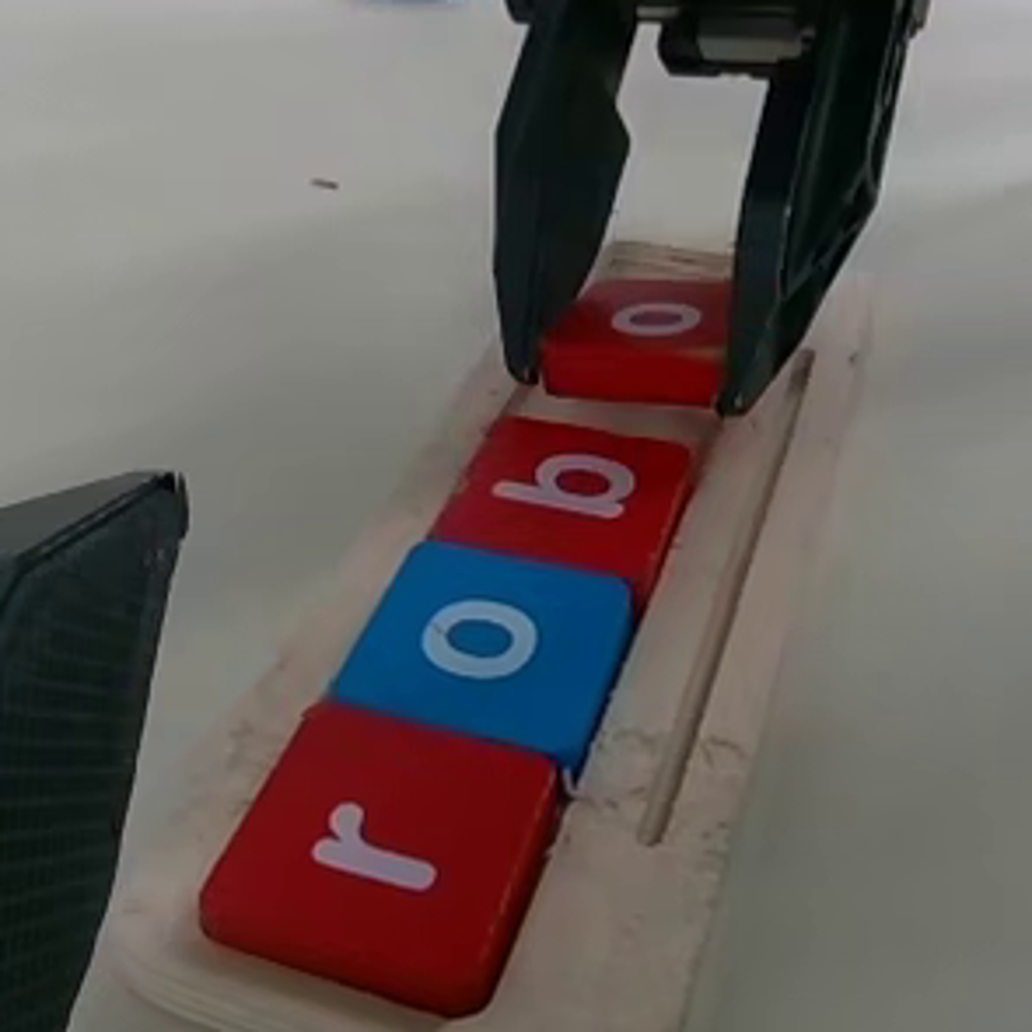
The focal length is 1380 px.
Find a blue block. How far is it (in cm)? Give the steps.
Pixel: (481, 645)
Edges: (378, 607), (615, 681)
Size in pixels = sqrt((615 - 378)**2 + (681 - 607)**2) = 248 px
Real size ~ 3.0 cm
Depth = focal length * real size / size in pixels = 1380 * 3.0 / 248 = 16.7 cm
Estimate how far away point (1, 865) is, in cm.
6.9
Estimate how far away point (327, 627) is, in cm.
16.9
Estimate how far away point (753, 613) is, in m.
0.17
